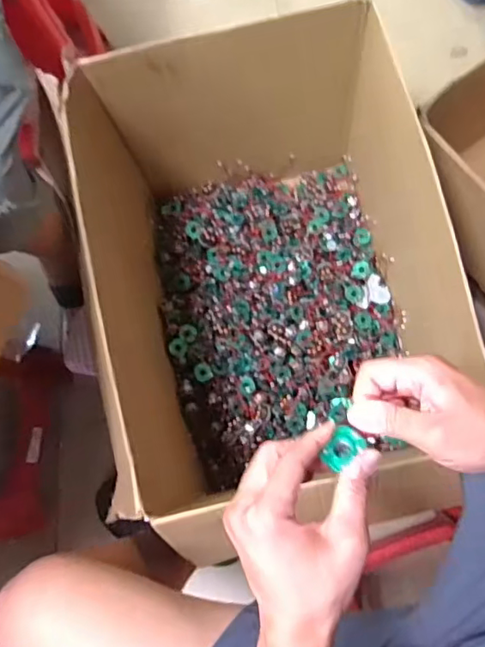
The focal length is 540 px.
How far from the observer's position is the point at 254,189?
116.5 centimetres

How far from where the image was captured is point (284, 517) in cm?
33.5

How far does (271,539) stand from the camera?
1.072 feet

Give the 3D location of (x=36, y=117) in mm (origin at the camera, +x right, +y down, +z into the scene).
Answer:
(-323, -332, 913)

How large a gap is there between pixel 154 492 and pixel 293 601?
0.586 meters

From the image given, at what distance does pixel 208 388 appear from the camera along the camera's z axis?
0.997 metres

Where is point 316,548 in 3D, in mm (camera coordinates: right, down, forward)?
(47, 138, 330)

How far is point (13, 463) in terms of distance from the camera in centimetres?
109.4

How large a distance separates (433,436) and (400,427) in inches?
0.94

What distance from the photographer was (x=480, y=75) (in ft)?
2.905

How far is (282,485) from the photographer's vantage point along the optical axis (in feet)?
1.136

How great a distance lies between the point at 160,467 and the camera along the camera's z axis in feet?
2.966

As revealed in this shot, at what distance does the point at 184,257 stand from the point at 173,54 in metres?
0.405

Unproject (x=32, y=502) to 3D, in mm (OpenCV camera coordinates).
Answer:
(-396, 345, 1096)

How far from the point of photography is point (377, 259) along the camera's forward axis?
1.102m

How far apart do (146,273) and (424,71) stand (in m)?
0.786
